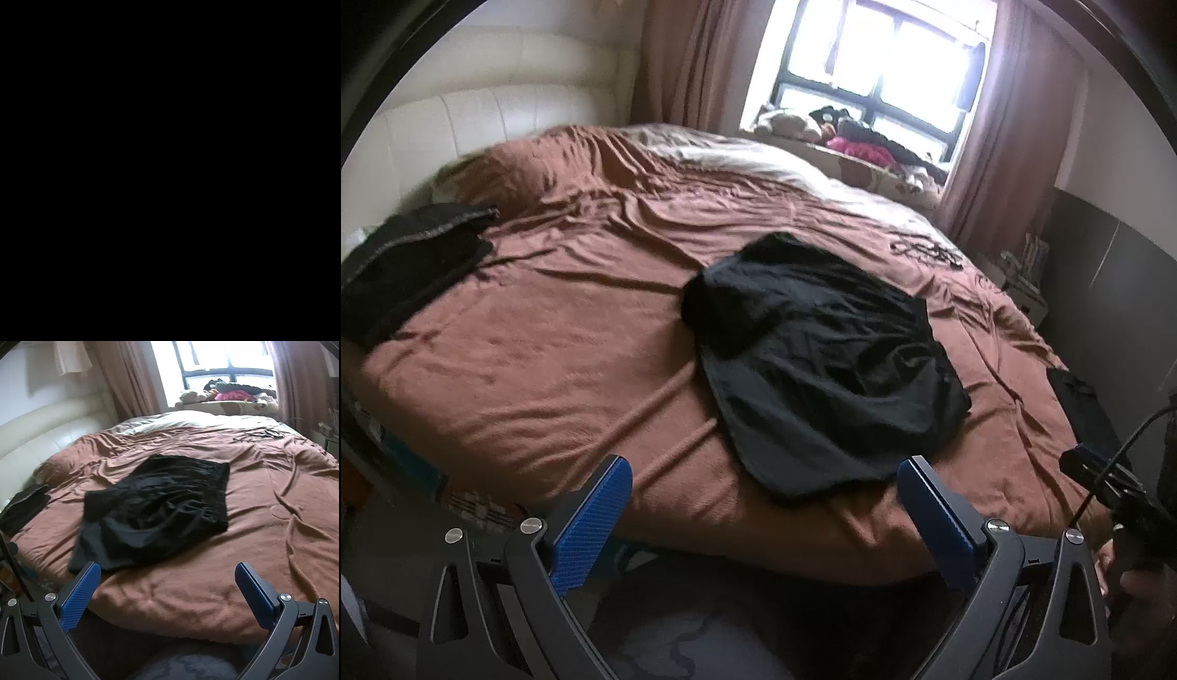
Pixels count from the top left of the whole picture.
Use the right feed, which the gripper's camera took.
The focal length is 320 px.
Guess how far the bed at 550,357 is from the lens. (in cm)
26.1 centimetres
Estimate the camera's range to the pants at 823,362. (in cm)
34.1 centimetres
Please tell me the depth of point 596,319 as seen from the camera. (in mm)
321 millimetres
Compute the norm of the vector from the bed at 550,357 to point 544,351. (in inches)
0.5 inches
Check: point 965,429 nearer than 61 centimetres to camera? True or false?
true
